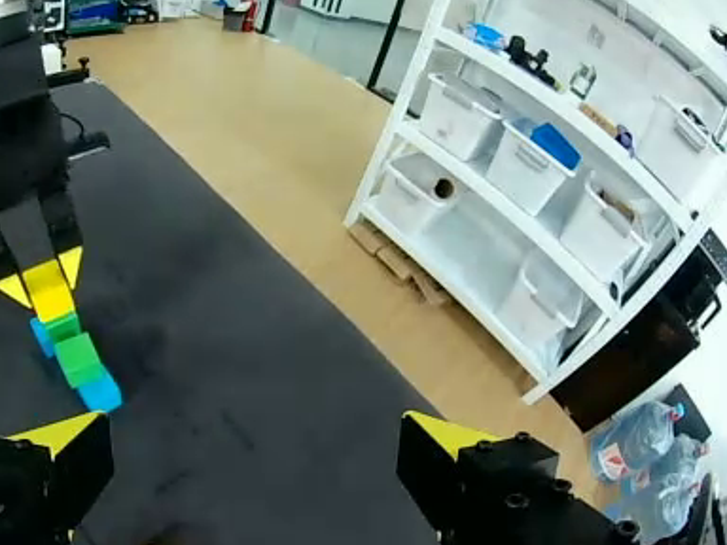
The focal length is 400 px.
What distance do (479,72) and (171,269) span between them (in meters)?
1.631

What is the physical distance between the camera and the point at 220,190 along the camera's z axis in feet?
5.298

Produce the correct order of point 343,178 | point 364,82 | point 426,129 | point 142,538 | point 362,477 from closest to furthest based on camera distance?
point 142,538 → point 362,477 → point 426,129 → point 343,178 → point 364,82

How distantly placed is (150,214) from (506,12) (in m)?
1.678

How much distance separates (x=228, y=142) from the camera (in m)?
1.881

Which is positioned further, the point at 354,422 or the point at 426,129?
the point at 426,129

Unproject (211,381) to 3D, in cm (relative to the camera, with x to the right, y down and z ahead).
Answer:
(-13.7, 10.1, 33.8)

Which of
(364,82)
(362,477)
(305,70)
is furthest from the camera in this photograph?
(364,82)

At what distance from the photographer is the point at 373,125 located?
2.658 metres

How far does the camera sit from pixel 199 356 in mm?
349

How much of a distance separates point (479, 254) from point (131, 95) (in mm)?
2084

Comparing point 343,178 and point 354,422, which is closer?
point 354,422

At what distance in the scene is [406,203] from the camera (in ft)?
5.136

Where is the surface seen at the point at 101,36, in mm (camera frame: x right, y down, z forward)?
(-2027, -2017, 2357)

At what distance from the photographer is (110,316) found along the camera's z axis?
1.096ft

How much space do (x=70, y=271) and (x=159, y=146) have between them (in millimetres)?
397

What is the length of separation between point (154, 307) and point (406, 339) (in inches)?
45.60

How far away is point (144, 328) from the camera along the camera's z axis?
0.344 metres

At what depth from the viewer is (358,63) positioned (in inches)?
124.59

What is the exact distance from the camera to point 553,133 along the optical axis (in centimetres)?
131.5

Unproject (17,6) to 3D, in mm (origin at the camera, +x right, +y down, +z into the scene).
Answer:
(-148, -129, 101)

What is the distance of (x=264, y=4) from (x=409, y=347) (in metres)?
3.529

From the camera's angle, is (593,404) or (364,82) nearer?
(593,404)
